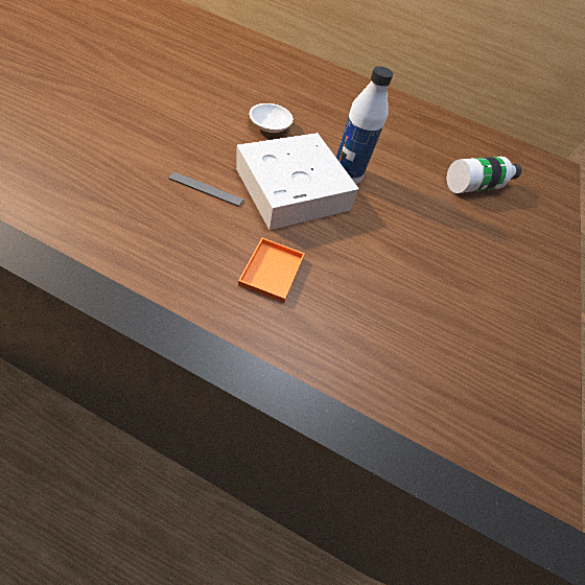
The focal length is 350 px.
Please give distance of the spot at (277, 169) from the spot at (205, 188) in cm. 12.5
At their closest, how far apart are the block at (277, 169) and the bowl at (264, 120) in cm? 5.9
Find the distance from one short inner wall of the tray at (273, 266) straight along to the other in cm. 8.4
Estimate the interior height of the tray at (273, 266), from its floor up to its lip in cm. 1.0
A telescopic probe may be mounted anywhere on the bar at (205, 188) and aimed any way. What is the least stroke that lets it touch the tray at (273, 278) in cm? 8.2
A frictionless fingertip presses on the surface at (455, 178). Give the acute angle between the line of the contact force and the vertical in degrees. 90
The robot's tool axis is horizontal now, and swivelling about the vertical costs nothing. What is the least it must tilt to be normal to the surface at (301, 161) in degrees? 90
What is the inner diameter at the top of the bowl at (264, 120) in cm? 7.8
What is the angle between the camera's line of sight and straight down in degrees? 33
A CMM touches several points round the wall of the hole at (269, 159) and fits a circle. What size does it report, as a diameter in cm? 2.6
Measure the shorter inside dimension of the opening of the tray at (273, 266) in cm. 6.6
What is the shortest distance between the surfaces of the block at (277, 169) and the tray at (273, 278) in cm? 3.0
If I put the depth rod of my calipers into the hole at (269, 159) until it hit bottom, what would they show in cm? 0.5
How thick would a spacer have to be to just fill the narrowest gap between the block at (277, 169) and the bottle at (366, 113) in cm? 1.4
